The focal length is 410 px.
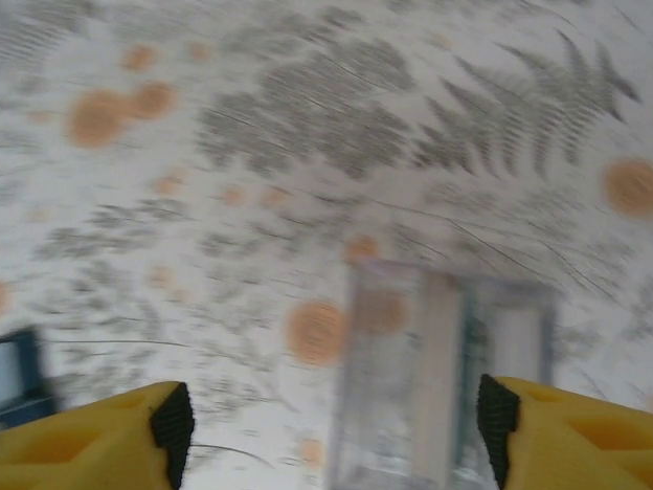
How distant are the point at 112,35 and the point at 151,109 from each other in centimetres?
7.5

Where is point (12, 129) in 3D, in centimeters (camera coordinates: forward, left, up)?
(29.6, 22.9, 8.4)

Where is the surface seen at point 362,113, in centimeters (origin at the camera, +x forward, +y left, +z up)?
(27.6, -2.4, 8.9)

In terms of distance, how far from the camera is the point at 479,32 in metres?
0.283

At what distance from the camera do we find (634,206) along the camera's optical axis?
24.7 cm

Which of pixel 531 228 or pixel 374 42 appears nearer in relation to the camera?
pixel 531 228

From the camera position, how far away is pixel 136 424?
7.1 centimetres

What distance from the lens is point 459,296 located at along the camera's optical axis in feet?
0.797

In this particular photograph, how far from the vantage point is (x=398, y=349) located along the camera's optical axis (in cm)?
23.9

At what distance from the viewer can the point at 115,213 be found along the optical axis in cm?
27.4

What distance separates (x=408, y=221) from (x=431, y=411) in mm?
113

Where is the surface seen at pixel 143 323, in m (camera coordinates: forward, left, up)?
(0.255, 0.114, -0.049)

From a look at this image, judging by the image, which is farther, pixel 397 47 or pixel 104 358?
pixel 397 47

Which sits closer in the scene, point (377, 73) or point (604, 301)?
point (604, 301)

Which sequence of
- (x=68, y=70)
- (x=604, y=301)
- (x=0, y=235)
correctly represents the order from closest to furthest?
(x=604, y=301), (x=0, y=235), (x=68, y=70)

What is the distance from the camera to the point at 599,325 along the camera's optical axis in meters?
0.233

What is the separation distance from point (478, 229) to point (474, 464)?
134mm

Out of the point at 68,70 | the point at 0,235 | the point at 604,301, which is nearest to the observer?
the point at 604,301

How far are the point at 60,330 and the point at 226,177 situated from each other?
143mm

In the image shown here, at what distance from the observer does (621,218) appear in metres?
0.246

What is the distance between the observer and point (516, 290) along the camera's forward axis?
0.791ft

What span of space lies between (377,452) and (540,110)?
23.7 cm
